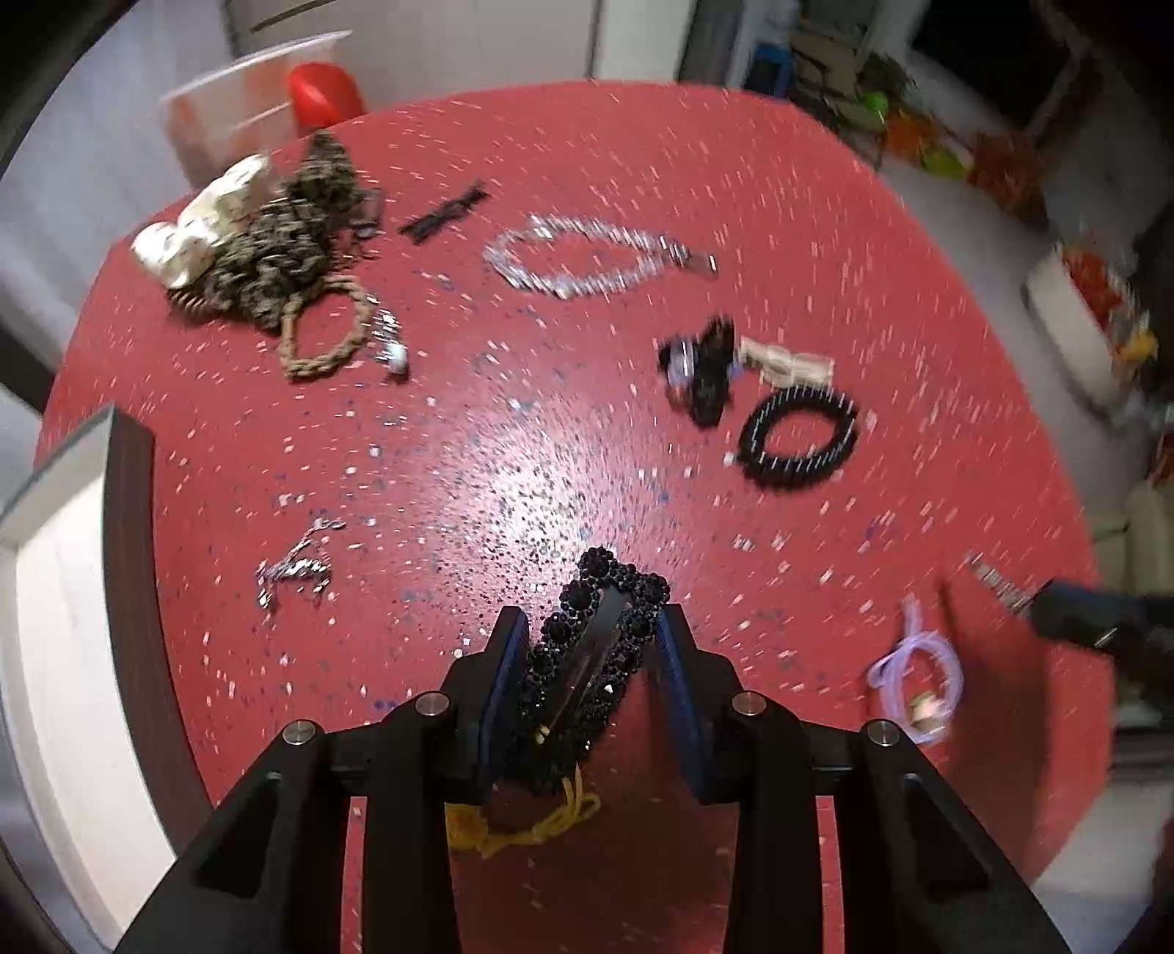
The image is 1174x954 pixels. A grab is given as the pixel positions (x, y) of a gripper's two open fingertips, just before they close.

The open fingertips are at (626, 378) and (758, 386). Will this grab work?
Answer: Yes

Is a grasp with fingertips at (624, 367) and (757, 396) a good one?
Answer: Yes

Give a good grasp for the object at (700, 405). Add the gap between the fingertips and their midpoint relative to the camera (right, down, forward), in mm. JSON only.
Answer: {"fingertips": [[623, 368], [758, 384]], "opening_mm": 58, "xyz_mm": [41, -51, 175]}

